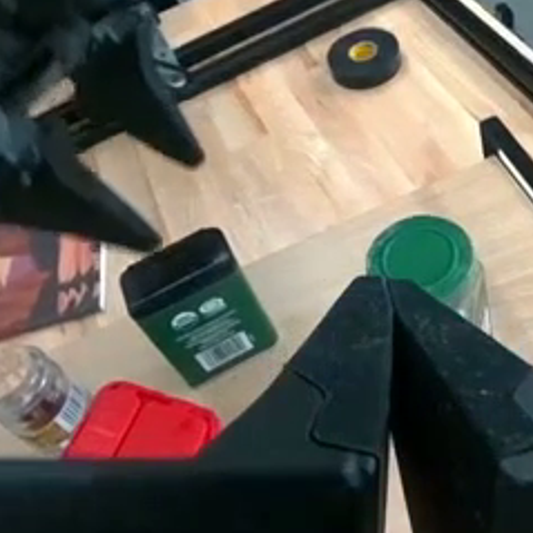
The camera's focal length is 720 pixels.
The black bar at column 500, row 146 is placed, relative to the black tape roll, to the right in this shot.
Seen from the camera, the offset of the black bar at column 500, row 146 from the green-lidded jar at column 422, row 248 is 2.8 in right, 2.0 in up and 6.0 in forward.
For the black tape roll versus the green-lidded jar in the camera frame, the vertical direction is up.
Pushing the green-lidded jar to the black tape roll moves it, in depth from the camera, farther
